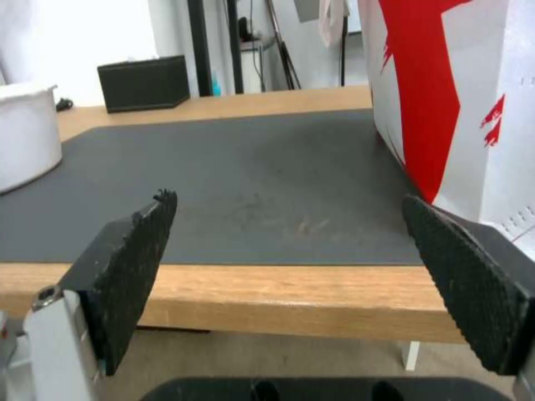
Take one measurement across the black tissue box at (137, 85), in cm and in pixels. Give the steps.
True span ~ 22.8 cm
Edges: (102, 90), (187, 80)
Span in pixels = sqrt((187 - 102)**2 + (90 - 80)**2) = 86 px
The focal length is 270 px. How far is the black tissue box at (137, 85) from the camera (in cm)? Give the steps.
Distance from the camera = focal length * true span / span in pixels = 270 * 22.8 / 86 = 71.6 cm
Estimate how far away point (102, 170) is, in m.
0.41
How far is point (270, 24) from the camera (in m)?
2.69
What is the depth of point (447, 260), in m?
0.09
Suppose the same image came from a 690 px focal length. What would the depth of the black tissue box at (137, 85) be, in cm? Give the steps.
Distance from the camera = focal length * true span / span in pixels = 690 * 22.8 / 86 = 182.9 cm
